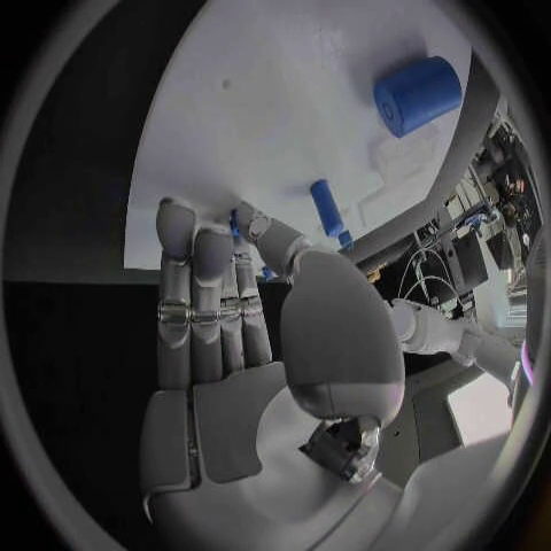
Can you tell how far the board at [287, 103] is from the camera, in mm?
Estimated at 66 millimeters.
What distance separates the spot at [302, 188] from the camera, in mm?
Depth: 134 millimeters.
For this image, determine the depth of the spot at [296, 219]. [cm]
It's about 18.1 centimeters away.
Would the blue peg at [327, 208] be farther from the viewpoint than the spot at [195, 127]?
yes
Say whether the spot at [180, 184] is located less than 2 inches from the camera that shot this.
no
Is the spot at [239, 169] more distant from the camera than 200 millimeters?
no
